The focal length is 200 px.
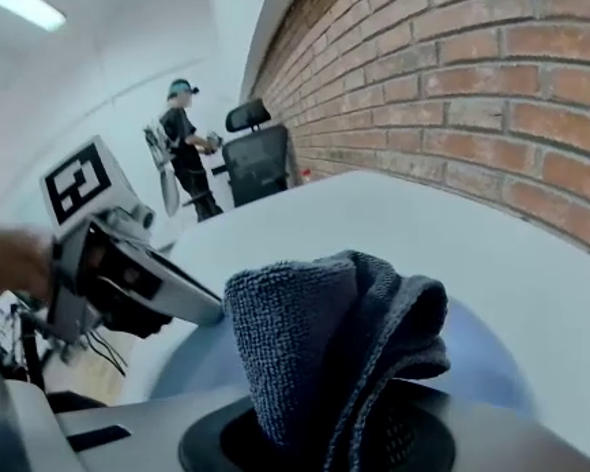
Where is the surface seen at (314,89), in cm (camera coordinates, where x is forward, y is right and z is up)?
(76.9, 6.3, 60.2)

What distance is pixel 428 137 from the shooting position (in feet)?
1.190

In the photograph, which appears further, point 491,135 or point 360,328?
point 491,135

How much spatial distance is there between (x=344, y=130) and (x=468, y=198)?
0.492 meters

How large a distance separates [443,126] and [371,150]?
26.2 centimetres

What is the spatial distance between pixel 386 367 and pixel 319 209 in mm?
392

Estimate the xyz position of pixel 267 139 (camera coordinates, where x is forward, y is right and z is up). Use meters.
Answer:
(1.287, -0.180, 0.613)

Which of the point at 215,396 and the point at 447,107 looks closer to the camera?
the point at 215,396

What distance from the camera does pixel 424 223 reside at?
28.8 cm

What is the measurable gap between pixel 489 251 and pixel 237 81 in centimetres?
267.0

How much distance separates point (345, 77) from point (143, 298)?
28.51 inches

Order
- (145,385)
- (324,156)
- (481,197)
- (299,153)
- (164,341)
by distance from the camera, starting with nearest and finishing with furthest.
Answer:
(145,385) → (164,341) → (481,197) → (324,156) → (299,153)

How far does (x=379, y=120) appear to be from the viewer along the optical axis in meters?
0.493

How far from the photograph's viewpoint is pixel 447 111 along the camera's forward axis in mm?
297

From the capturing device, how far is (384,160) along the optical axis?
1.727 ft

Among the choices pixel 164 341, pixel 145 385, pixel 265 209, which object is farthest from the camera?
pixel 265 209

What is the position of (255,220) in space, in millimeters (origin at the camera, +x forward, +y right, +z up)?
(484, -92, 37)

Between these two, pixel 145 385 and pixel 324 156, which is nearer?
pixel 145 385

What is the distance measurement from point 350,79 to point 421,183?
38.2cm

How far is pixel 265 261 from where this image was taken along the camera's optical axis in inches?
12.45

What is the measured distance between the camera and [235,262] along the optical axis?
0.341 m

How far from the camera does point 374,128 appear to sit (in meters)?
0.525

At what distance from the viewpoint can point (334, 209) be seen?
420 mm
